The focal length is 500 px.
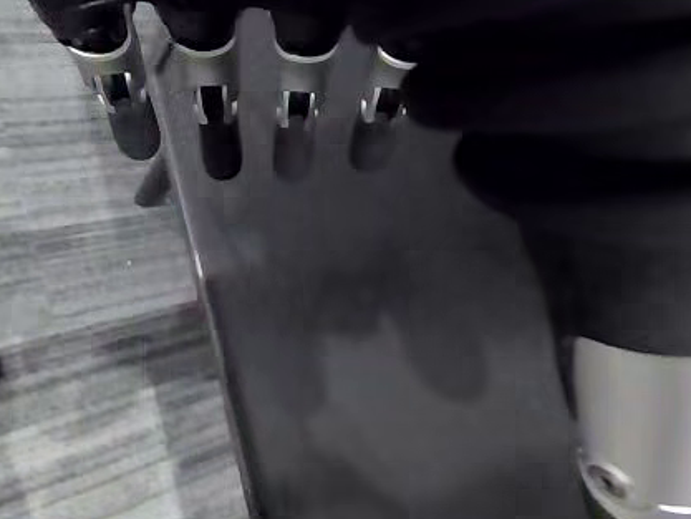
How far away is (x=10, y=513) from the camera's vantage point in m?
0.51

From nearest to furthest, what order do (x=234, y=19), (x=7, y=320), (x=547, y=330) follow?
(x=234, y=19)
(x=547, y=330)
(x=7, y=320)

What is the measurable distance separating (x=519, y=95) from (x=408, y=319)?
13.9 cm

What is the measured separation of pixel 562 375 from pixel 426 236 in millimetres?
90

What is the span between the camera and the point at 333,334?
22.8 centimetres

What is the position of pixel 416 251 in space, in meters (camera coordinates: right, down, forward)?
(0.024, -0.003, 0.172)

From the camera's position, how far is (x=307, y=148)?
0.14m

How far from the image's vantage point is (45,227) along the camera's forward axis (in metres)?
0.55

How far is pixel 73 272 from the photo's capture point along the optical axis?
0.56 meters

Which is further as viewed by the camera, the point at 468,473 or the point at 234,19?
the point at 468,473

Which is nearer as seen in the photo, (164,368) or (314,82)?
(314,82)

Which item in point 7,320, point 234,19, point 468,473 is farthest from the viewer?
point 7,320

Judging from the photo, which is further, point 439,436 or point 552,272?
point 439,436

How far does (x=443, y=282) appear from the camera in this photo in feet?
0.54

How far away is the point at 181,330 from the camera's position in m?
0.62

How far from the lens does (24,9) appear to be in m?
0.56

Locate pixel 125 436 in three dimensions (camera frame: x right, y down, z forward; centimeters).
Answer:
(-25.6, 20.5, 57.5)

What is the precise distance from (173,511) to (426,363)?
544mm

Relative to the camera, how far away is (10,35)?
0.55 m

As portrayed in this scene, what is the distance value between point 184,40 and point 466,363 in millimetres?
125

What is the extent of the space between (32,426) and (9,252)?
0.624 ft

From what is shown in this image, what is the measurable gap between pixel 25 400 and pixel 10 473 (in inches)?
2.93

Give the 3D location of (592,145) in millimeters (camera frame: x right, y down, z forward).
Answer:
(25, -12, 52)
